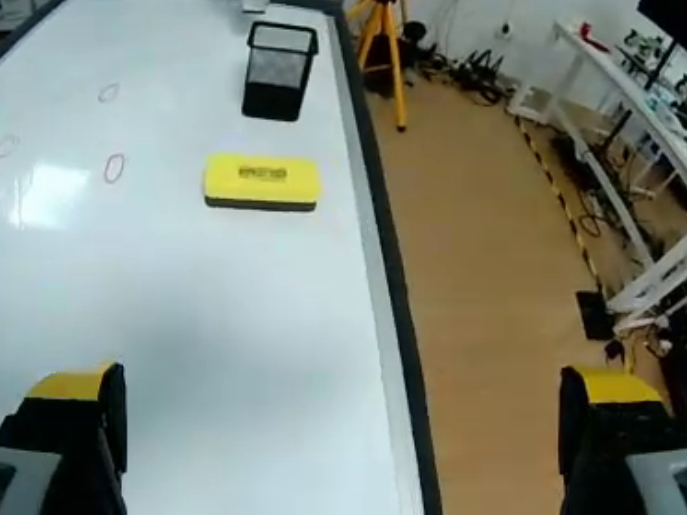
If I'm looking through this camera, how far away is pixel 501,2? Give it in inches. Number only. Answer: 84.3
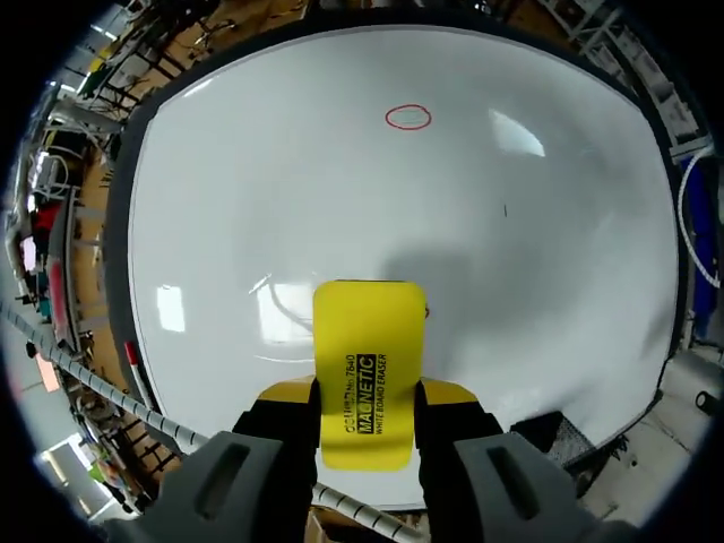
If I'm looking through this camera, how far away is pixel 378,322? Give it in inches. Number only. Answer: 3.7
